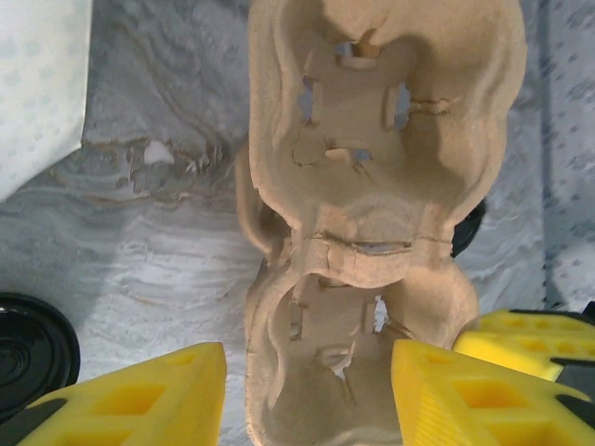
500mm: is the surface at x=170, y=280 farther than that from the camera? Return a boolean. False
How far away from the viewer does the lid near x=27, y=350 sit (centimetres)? It's roughly 22.8cm from the lens.
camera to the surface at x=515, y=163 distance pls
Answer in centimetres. 54.1cm from the camera.
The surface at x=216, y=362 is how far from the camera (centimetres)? It's about 8.4cm away.
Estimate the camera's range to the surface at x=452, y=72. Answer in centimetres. It's 15.0cm away.
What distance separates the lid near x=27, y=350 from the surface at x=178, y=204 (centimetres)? I'd say 13.5cm.
